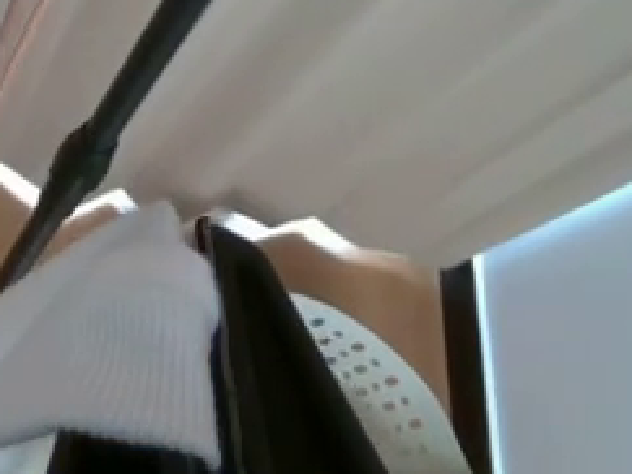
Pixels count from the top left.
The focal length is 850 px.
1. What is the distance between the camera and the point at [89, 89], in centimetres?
112.5 cm
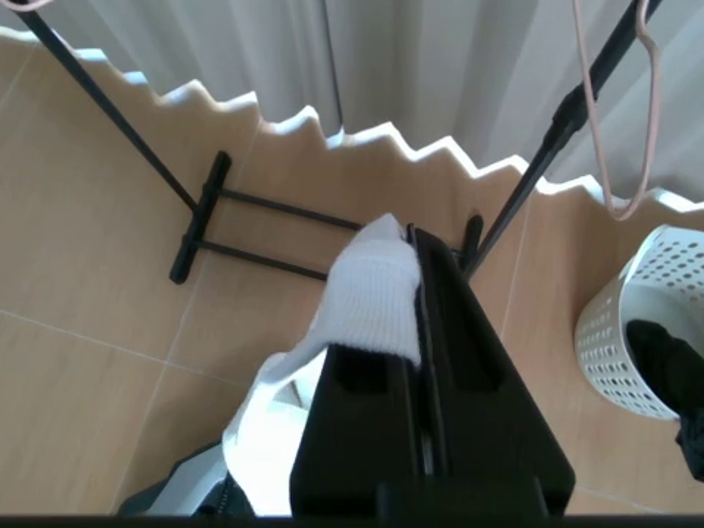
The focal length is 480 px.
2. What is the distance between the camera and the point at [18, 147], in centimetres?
149.8 cm
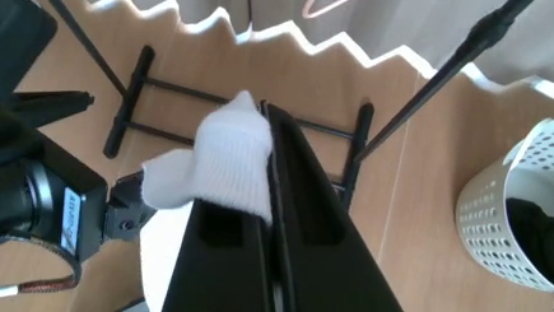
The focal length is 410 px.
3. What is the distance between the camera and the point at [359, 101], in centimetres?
138.0 cm
